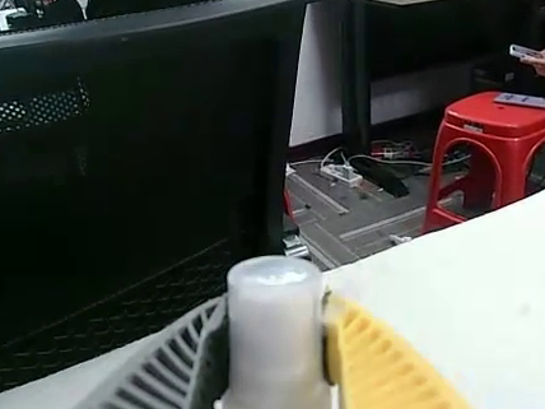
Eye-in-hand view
**What's the distance to the smooth white cylinder at x=276, y=400 from the camera position, in centimetres? Leave out the unit.**
12.1

**Report the depth value at the spot at pixel x=259, y=145. Measure in centimetres. Leave out the unit.**
49.4

**Compute the depth of the spot at pixel x=464, y=258 in camera coordinates. Measure in centimetres. Leave out the unit.**
42.7

**Need to know the nearer one: the spot at pixel x=344, y=252 or the spot at pixel x=415, y=307.**
spot at pixel x=415, y=307

**Estimate depth: the spot at pixel x=92, y=367. Measure in centimetres. Leave out the unit.**
35.1

**depth check: the spot at pixel x=377, y=152 vs the spot at pixel x=191, y=55, which is farther**
spot at pixel x=377, y=152

**The spot at pixel x=377, y=152 from the spot at pixel x=464, y=258, distance, in centimetres? Leave out the unit.**
184.7

